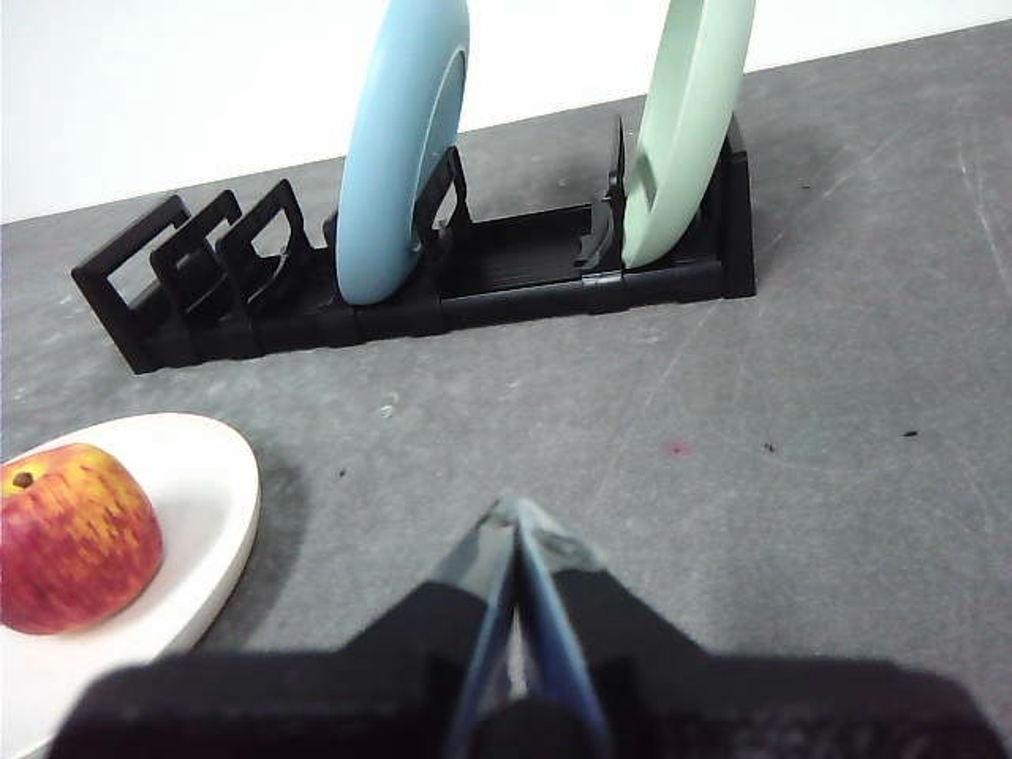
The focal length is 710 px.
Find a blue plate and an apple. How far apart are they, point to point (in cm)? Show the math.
Blue plate: at (413, 94), depth: about 32.5 cm
Apple: at (83, 533), depth: about 26.9 cm
Difference across the image: about 22.0 cm
Depth difference = 32.5 - 26.9 = 5.6 cm
Straight-line distance = sqrt(difference across the image^2 + depth difference^2) = sqrt(22.0^2 + 5.6^2) = 22.7 cm
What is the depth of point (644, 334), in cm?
37.7
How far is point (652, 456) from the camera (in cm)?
30.3
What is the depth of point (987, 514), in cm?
24.2
